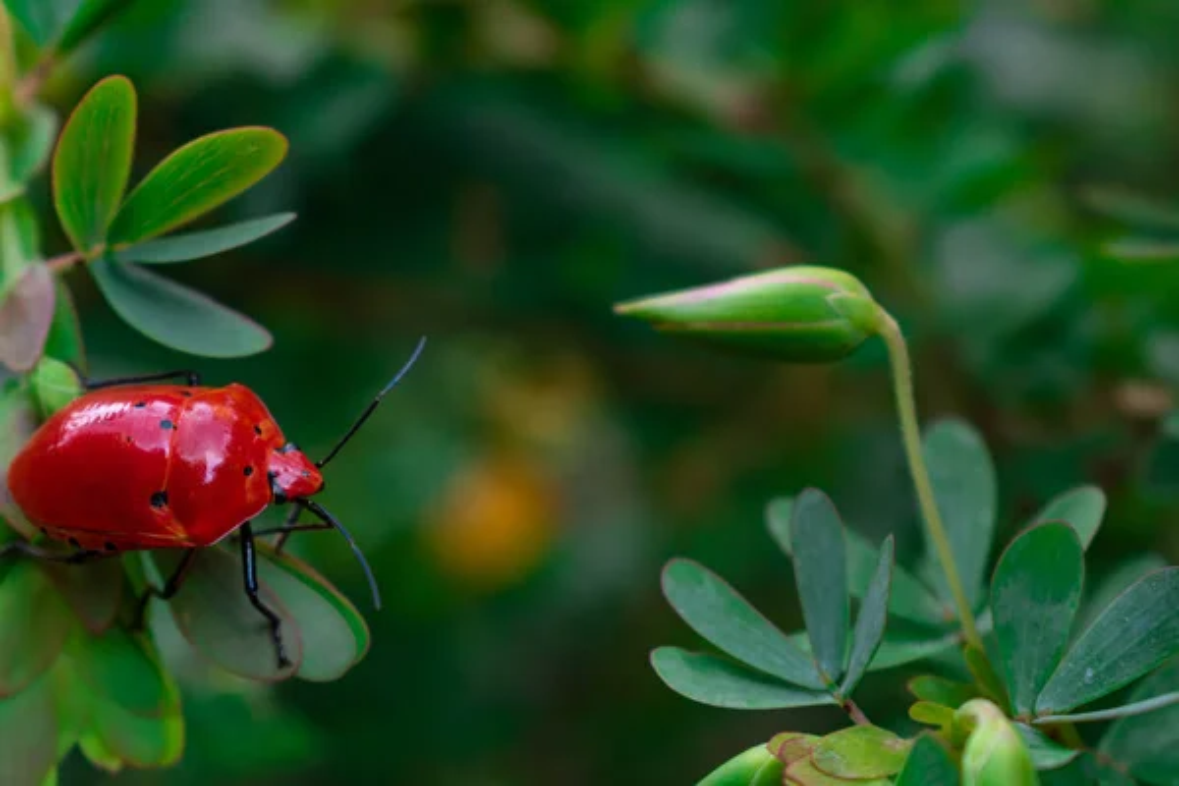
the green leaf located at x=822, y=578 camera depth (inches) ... 4
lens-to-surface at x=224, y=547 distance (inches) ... 5
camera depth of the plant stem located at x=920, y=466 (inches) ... 4
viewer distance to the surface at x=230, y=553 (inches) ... 5
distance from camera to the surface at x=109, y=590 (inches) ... 4
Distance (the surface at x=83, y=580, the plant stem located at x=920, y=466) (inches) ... 2
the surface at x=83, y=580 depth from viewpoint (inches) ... 4
